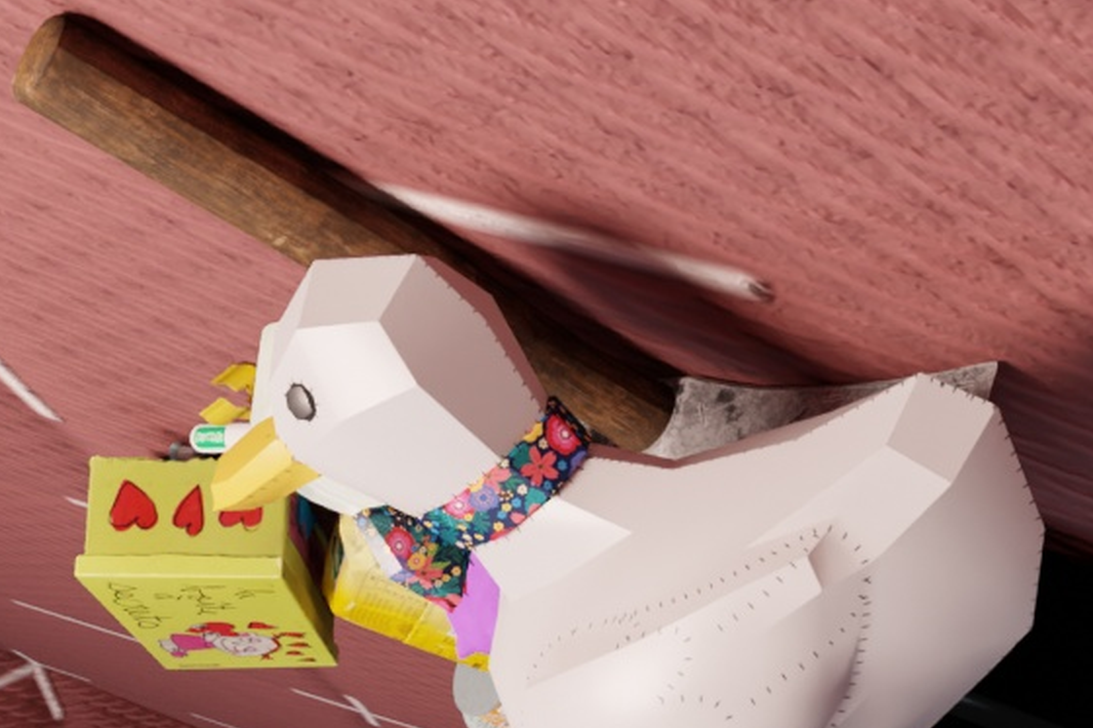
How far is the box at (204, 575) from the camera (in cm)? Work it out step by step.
Edges: (73, 562), (317, 562)
True size ~ 14.8 cm
Size in the image = 317 - 73 = 244 px
Focal length ~ 1790 px
Depth = focal length * true size / size in the image = 1790 * 14.8 / 244 = 108.6 cm
